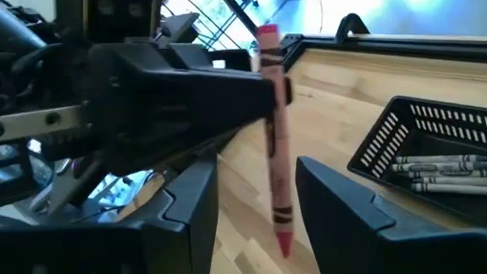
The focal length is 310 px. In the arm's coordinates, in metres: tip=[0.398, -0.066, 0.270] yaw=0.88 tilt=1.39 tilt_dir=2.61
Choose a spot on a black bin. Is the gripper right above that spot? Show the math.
Black bin: at (422, 127)
Going straight down, the gripper lands at: (279, 178)
Error right in the picture: about 0.066 m
Error up in the picture: about 0.217 m
Picture right, in the arm's axes = (cos(yaw), sin(yaw)) = (cos(0.88), sin(0.88)) = (0.637, 0.771)
Picture up, in the arm's axes = (-sin(yaw), cos(yaw)) = (-0.771, 0.637)
Move = error right * picture right + error up * picture up = 0.066 * (0.637, 0.771) + 0.217 * (-0.771, 0.637) = (-0.125, 0.189) m
Target = tip + move = (0.398, -0.066) + (-0.125, 0.189) = (0.273, 0.123) m
Distance to move = sqrt((-0.125)^2 + 0.189^2) = 0.227 m
Lined up (within 0.02 m)? 0.227 >= 0.02, so no
